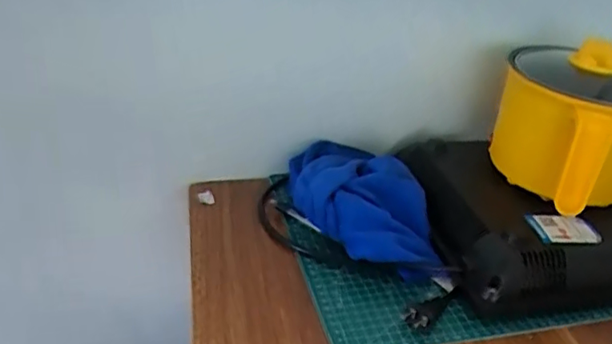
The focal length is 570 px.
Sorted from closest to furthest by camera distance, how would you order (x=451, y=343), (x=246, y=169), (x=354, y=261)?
(x=451, y=343) < (x=354, y=261) < (x=246, y=169)

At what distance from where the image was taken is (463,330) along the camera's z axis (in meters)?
0.512

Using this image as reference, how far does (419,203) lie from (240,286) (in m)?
0.223

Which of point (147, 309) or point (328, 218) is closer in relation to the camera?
point (328, 218)

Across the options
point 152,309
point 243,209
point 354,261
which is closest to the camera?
point 354,261

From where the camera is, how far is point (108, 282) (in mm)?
997

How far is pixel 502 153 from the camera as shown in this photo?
25.05 inches

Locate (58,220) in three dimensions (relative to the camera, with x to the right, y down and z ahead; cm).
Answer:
(-37.5, 7.4, 85.9)

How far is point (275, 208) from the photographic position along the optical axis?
0.657m

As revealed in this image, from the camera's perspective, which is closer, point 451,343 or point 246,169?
point 451,343

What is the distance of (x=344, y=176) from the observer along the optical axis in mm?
600

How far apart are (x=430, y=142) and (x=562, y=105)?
6.86 inches

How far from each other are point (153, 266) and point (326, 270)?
1.623 ft

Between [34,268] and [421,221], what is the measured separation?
68.4cm

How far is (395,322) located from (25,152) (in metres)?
0.491

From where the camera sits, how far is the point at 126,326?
1.073 meters

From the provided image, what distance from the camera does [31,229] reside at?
34.41 inches

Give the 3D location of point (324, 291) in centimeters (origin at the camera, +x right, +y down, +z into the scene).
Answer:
(1.7, 11.6, 55.0)

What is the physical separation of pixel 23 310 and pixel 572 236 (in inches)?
36.69

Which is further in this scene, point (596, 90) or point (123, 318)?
point (123, 318)

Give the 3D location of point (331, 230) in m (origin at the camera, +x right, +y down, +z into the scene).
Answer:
(0.027, 0.064, 0.612)

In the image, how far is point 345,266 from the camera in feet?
1.866

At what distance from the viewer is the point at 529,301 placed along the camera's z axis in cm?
53.4
